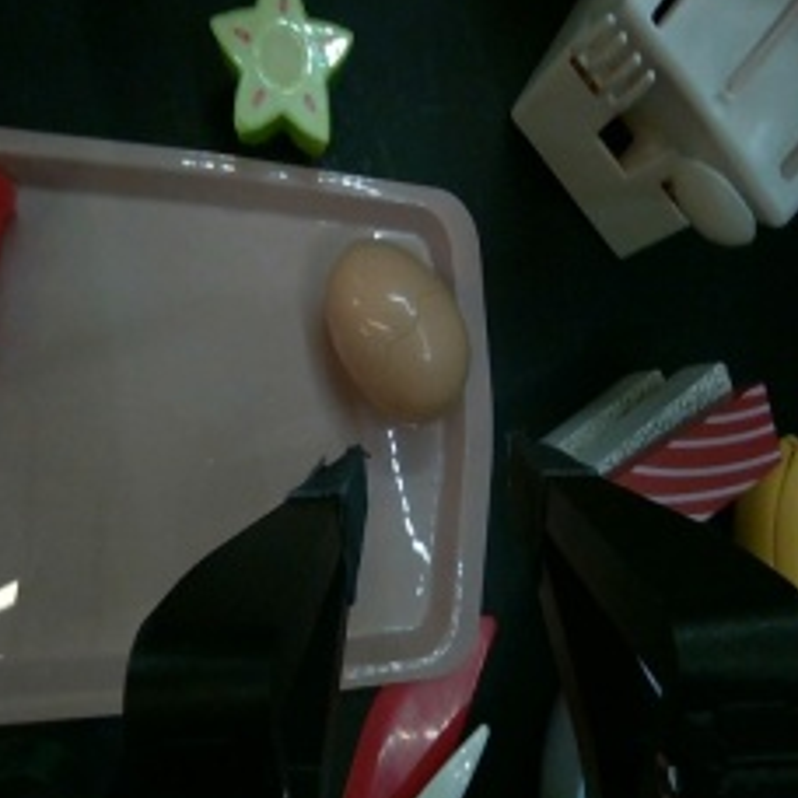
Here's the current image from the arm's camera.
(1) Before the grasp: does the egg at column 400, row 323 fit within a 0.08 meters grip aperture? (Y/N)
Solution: Y.
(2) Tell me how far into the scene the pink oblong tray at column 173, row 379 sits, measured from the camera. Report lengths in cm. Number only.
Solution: 19
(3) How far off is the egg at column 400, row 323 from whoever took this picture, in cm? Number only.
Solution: 18
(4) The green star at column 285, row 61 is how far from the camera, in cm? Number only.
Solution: 19
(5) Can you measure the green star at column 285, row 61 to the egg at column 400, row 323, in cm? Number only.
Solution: 8
